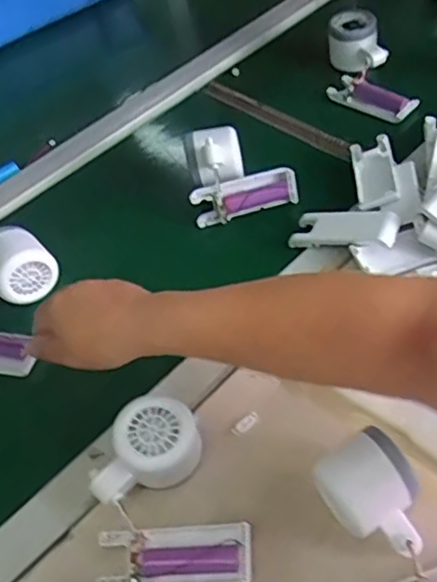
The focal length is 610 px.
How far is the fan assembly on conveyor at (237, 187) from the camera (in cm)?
61.8
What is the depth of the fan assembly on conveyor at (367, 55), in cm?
72.5
